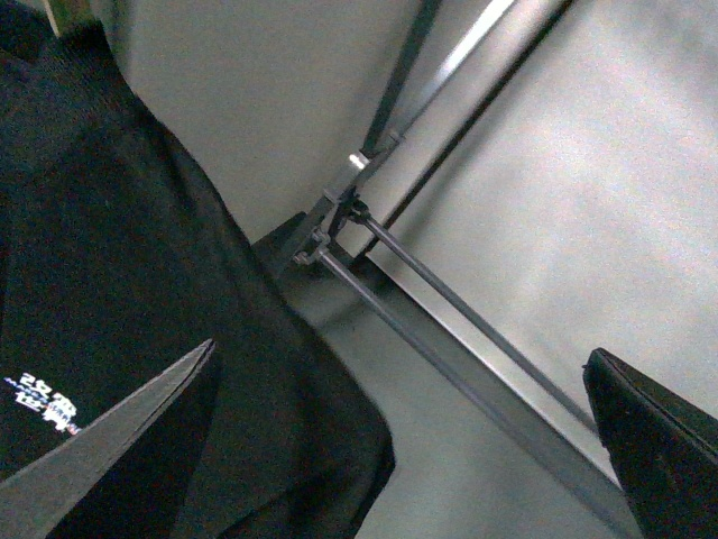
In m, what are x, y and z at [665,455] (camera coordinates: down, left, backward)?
(0.031, -0.053, -0.077)

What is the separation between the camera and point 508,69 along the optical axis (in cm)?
105.2

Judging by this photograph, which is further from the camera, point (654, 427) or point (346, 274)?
point (346, 274)

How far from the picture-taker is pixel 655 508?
80mm

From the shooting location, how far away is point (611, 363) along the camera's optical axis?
92 mm

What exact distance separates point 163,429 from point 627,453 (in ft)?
0.28

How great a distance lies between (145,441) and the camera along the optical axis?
0.230 feet

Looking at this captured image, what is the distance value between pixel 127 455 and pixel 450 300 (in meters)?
1.00

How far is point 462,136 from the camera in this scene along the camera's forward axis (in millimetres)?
1217

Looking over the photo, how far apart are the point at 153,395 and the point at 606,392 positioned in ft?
0.29

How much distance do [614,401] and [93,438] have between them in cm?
9.5

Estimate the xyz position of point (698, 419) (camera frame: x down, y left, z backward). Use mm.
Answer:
(24, -58, -76)

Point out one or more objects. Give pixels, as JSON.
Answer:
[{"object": "pale wall", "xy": [628, 202]}, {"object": "plain grey floor", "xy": [443, 489]}, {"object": "hanger", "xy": [339, 201]}]

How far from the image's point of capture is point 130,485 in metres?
0.07

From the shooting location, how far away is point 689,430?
2.86 inches

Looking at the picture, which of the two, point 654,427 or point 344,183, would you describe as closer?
point 654,427

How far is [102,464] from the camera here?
0.06 m
